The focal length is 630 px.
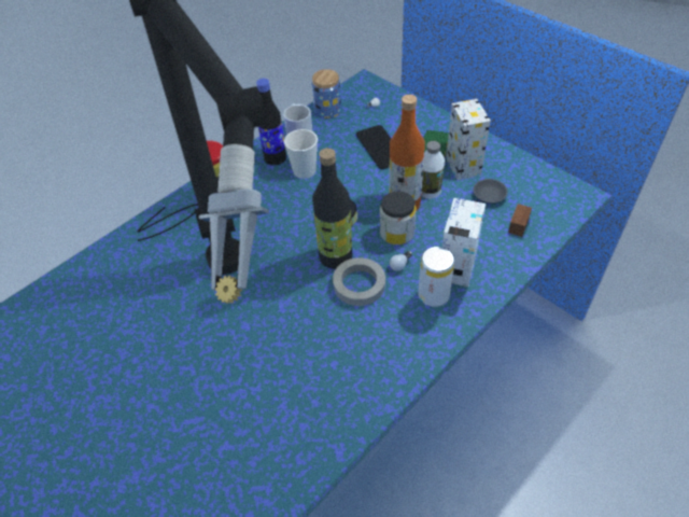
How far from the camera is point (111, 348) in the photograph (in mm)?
1285

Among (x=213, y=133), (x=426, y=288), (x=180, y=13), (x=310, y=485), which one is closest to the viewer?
(x=180, y=13)

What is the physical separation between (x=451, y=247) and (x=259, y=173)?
579 millimetres

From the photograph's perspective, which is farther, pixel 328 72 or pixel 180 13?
pixel 328 72

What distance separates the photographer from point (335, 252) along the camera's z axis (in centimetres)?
134.9

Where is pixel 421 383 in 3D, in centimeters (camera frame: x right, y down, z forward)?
(14.7, 24.0, 120.4)

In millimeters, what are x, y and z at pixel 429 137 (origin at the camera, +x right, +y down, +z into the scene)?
(218, -313, 1625)

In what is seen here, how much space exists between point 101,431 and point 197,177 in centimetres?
51.0

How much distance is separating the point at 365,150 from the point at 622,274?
1180 mm

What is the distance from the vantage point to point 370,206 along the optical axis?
4.963 feet

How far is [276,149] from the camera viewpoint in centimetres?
158.1

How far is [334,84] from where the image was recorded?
165.8cm

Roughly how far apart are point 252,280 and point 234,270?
1.88 inches

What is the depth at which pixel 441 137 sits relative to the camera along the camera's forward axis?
1.622 m

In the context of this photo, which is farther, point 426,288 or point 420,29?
point 420,29

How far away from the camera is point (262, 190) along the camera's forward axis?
1.564 metres

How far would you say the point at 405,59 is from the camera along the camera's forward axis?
6.592ft

